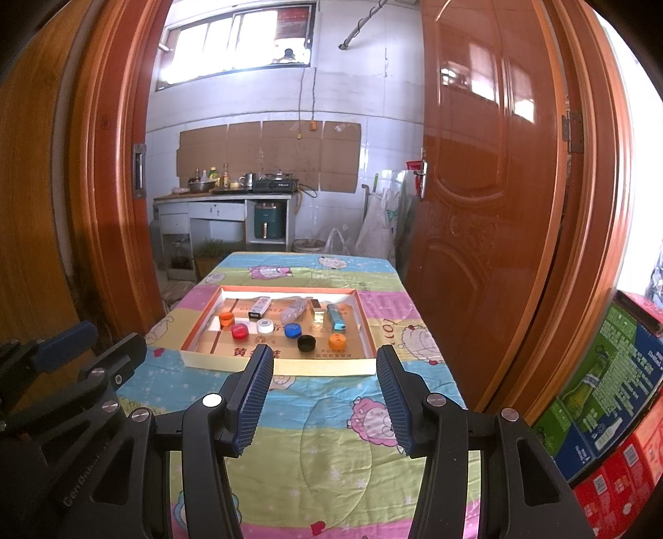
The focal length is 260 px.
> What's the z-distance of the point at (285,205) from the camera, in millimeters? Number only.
1858
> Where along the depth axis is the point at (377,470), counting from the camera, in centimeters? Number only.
22.0
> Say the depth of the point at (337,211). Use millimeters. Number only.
2257
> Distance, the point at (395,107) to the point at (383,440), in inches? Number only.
97.0
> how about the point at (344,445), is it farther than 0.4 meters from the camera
no
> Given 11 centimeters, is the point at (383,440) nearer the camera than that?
no
